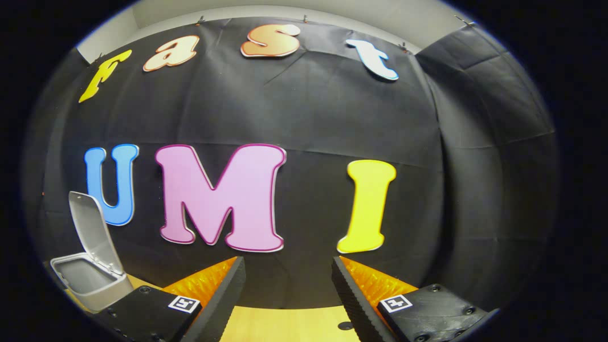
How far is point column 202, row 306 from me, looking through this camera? Roughly 5.8 centimetres from the viewpoint.
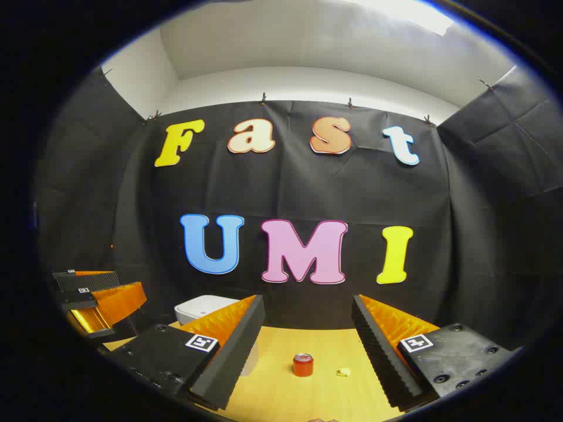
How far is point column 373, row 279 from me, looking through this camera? Roughly 68.4 centimetres from the viewpoint.
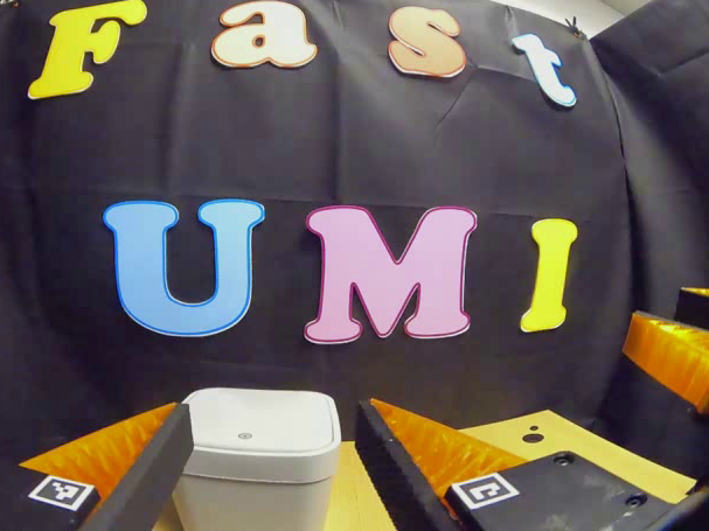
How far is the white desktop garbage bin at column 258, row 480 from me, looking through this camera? Roughly 32.5 centimetres from the viewpoint.
